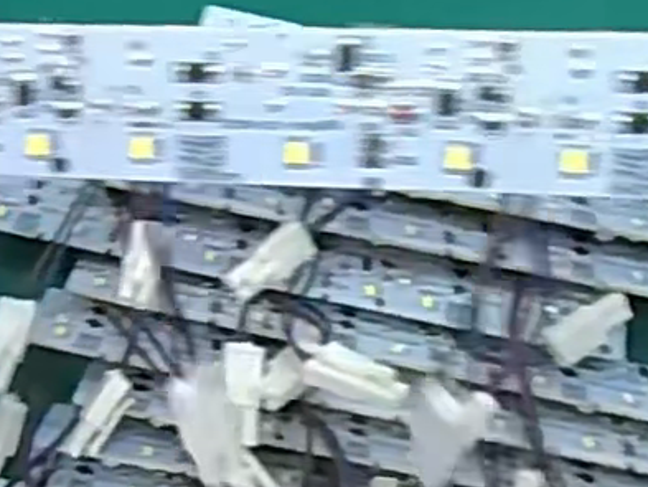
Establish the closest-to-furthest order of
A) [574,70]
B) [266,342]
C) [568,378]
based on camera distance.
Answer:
1. [574,70]
2. [266,342]
3. [568,378]

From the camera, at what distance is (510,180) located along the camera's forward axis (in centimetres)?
16.4

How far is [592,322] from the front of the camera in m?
0.31

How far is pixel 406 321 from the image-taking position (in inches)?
12.63

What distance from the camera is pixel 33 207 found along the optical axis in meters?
0.32

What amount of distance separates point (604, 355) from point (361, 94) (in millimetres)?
181

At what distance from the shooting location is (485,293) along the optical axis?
32.0 cm

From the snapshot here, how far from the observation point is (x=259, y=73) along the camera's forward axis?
16.0 cm

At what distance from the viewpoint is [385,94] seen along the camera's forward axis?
0.16 m

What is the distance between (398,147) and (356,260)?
159 millimetres

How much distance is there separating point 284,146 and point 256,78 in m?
0.01

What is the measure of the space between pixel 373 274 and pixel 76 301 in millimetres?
89

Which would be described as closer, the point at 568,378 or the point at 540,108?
the point at 540,108

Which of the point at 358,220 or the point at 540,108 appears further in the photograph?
the point at 358,220

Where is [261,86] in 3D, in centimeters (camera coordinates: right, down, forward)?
(-1.0, -2.4, 16.0)

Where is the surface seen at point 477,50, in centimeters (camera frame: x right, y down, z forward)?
(2.2, -2.8, 15.9)

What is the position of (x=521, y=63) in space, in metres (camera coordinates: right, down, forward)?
(0.028, -0.026, 0.159)

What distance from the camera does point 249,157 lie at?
163 millimetres

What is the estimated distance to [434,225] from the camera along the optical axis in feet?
1.04

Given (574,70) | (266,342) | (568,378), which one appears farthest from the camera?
(568,378)

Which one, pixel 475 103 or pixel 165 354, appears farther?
pixel 165 354

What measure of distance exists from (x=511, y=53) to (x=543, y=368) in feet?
0.57
